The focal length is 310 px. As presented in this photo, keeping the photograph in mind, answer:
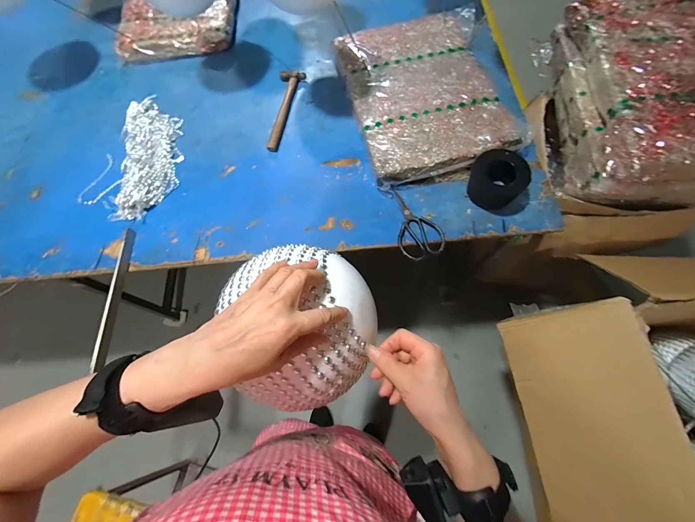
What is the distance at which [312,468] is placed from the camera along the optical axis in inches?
12.08

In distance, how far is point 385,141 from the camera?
73.9cm

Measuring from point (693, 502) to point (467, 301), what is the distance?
0.858 m

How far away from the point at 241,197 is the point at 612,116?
0.858 m

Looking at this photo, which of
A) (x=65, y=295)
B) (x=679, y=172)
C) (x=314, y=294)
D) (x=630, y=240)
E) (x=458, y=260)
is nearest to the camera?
(x=314, y=294)

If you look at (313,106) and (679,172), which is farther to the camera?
(313,106)

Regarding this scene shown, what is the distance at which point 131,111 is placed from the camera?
0.886 metres

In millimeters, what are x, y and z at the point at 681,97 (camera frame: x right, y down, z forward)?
(698, -342, 650)

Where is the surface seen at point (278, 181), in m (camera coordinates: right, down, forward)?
(-0.175, -0.200, 0.784)

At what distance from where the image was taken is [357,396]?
4.090ft

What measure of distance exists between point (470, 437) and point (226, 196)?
717 mm

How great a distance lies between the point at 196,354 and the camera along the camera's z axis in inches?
9.53

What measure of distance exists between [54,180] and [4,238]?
185mm

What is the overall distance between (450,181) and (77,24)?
134.7 centimetres

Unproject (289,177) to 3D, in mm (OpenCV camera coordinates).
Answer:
(-147, -210, 785)

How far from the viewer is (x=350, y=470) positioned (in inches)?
13.87

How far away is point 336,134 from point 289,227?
0.296 metres

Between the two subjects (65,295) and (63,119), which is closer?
(63,119)

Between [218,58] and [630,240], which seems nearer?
[630,240]

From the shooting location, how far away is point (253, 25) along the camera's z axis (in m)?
1.041

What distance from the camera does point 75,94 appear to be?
3.086 ft

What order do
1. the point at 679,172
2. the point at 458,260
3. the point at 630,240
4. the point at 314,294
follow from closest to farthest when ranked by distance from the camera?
1. the point at 314,294
2. the point at 679,172
3. the point at 630,240
4. the point at 458,260

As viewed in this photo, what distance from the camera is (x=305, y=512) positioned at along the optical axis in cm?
23.9
